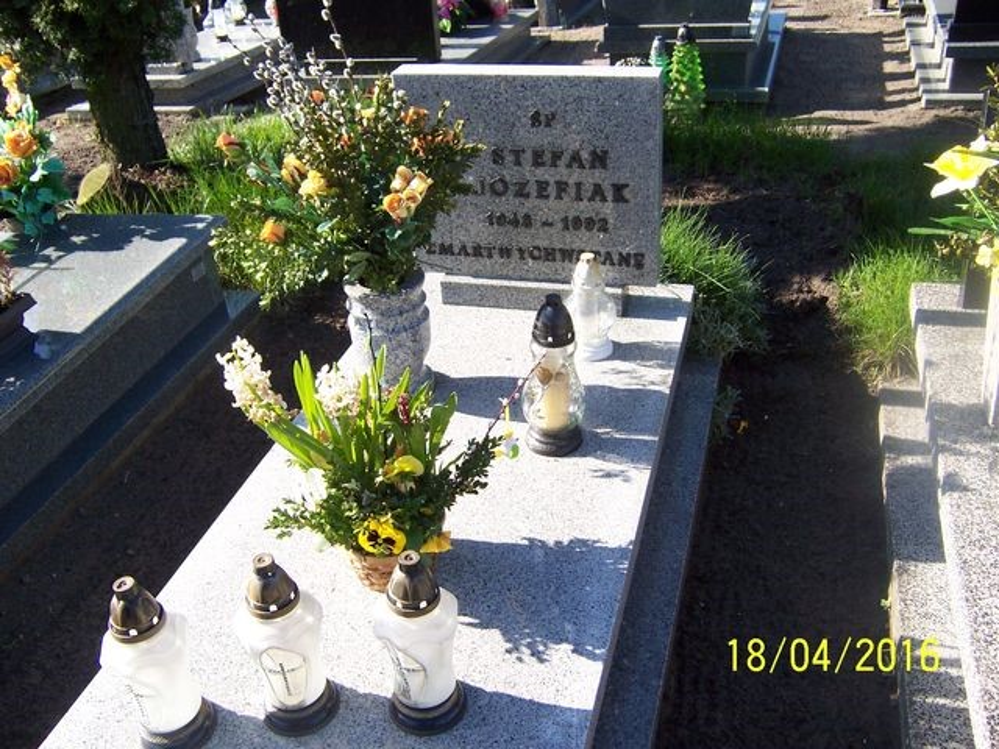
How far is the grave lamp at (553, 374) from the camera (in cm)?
185.1
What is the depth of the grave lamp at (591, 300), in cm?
215.4
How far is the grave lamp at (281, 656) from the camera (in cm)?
134.2
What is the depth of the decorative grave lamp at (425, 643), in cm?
132.7
